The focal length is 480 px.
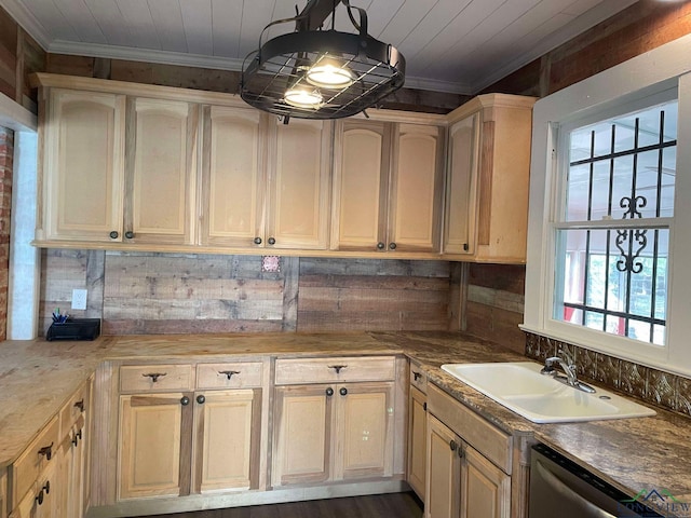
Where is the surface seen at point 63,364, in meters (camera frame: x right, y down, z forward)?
(-1.32, 0.49, 2.24)

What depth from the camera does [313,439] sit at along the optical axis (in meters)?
2.71

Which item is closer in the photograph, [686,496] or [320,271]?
[686,496]

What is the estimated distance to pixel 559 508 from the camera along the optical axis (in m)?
1.49

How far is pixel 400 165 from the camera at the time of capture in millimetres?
3049

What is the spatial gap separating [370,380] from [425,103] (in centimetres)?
195

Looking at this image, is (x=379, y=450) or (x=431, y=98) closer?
(x=379, y=450)

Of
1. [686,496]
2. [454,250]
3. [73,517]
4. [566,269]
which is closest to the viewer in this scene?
[686,496]

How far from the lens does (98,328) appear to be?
9.29 feet

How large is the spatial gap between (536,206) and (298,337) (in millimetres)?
1612

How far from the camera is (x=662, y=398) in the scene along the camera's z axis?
1.88 meters

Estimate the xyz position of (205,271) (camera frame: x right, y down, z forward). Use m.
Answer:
(-0.89, 0.08, 3.07)

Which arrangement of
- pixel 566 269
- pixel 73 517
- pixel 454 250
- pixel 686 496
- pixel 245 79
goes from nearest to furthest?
pixel 686 496
pixel 245 79
pixel 73 517
pixel 566 269
pixel 454 250

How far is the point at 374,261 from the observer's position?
3346mm

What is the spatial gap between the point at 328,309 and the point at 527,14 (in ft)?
6.73

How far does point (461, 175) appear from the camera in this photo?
2900mm

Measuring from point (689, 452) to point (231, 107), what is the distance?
262 cm

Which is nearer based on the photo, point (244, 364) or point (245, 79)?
point (245, 79)

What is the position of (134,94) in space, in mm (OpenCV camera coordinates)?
(-1175, -916, 2670)

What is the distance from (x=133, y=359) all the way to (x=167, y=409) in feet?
1.04

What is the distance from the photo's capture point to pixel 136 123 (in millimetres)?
2686

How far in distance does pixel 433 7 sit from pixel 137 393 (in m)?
2.41

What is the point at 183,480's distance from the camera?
8.30 ft
